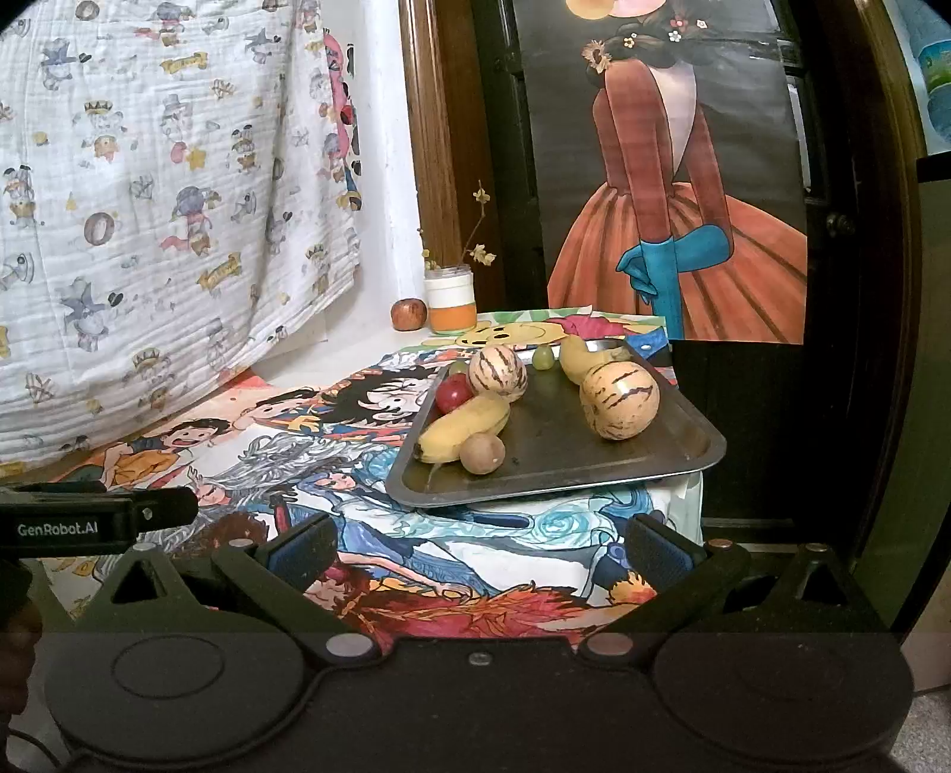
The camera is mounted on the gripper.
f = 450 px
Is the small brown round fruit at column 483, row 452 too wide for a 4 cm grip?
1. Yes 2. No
2
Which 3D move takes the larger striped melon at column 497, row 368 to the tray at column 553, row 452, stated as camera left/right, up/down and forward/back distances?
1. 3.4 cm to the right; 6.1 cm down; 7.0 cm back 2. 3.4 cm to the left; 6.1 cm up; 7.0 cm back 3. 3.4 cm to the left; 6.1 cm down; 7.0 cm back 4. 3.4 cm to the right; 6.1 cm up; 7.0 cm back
1
